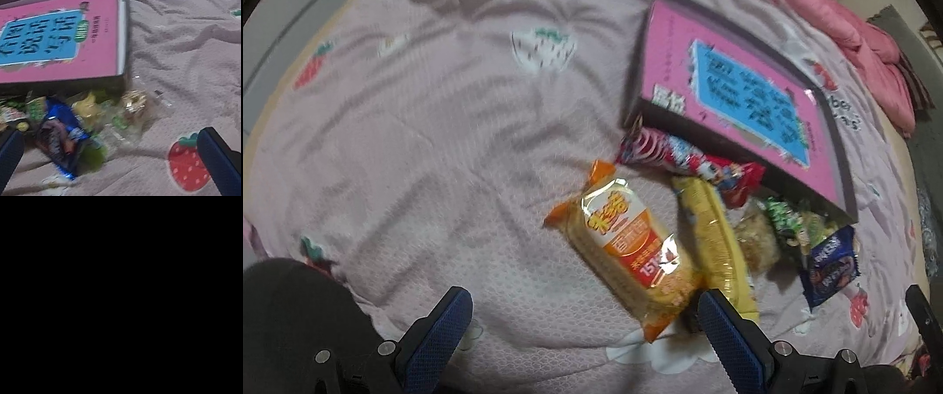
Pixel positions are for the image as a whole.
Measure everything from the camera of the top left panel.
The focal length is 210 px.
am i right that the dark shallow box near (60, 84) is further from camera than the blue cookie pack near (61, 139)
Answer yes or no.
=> yes
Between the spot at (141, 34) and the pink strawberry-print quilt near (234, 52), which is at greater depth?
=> spot at (141, 34)
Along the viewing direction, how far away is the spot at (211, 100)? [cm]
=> 22.6
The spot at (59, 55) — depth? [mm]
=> 290
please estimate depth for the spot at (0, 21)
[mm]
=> 360
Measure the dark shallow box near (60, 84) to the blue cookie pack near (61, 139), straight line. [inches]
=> 2.7
